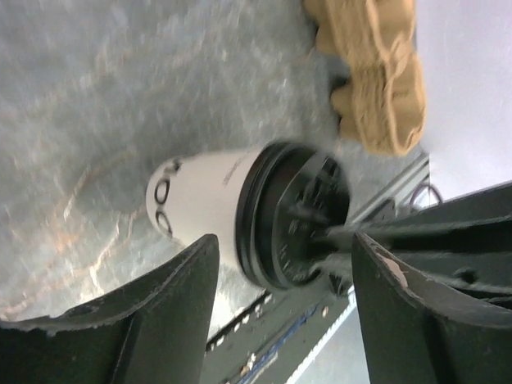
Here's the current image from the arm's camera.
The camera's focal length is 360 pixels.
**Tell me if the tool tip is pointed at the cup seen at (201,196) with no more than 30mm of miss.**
no

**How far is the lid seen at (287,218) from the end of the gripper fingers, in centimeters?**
3

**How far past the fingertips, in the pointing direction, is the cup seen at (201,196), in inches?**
2

